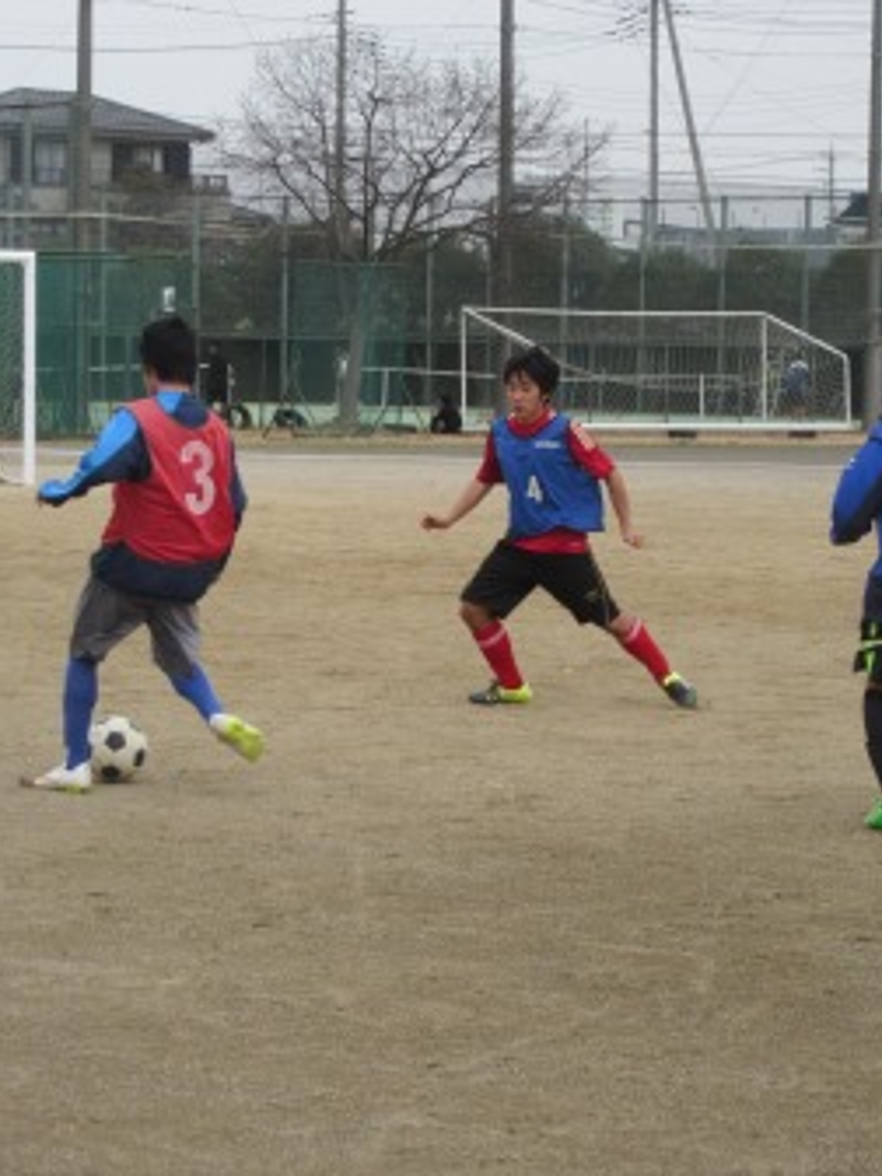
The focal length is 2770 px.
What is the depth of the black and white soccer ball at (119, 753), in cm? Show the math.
Edges: (117, 714), (117, 783)
Actual size ≈ 23.7 cm
Size in the image = 783 − 714 = 69 px
Distance from the camera = focal length × actual size / size in the image = 2770 × 23.7 / 69 = 951.4 cm
